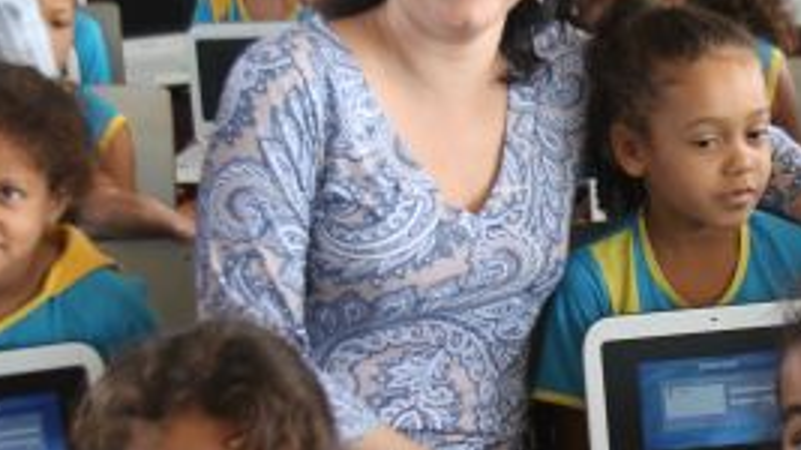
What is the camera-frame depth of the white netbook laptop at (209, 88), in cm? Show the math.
Edges: (278, 21), (180, 184)
Real span across the line of sight ≈ 40.0 cm
Apparent span = √((278 − 180)² + (184 − 21)²) = 190 px
Focal length ≈ 1670 px
Distance from the camera = focal length × real span ÷ apparent span = 1670 × 40.0 ÷ 190 = 351.6 cm
